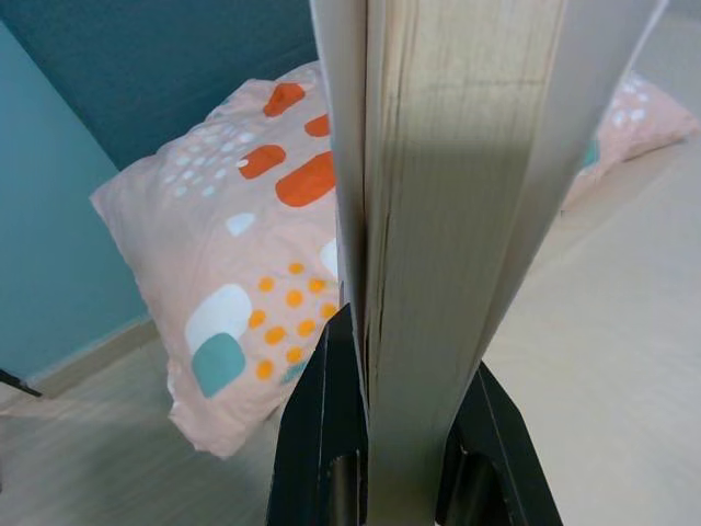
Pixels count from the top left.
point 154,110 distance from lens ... 57.1 centimeters.
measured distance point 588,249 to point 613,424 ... 18.4 centimeters.
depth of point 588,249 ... 45.4 centimeters.
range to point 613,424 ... 33.6 centimeters.
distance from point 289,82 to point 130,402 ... 71.2 centimeters.
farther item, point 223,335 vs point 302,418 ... Point 223,335.
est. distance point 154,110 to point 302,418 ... 59.7 centimeters.
